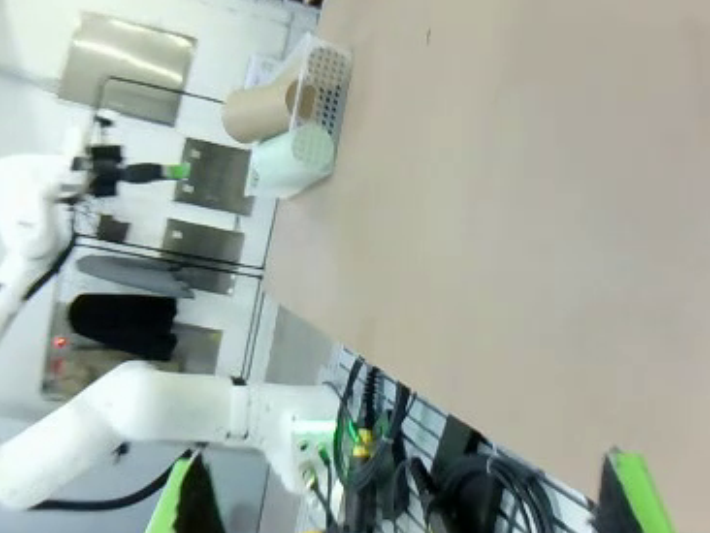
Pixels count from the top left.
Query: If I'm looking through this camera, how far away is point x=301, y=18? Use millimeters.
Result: The distance from the camera to point x=301, y=18 is 4373 mm.
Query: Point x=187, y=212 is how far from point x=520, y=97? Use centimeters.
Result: The Euclidean distance from point x=520, y=97 to point x=187, y=212 measures 391.9 cm.
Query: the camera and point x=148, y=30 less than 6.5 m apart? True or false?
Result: True.
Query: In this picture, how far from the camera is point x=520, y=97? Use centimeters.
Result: The distance from the camera to point x=520, y=97 is 52.7 cm.
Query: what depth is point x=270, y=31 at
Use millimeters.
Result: Measured from the camera, point x=270, y=31 is 4319 mm away.
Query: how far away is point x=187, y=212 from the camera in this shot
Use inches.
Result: Relative to the camera, point x=187, y=212 sits at a depth of 167.8 in.
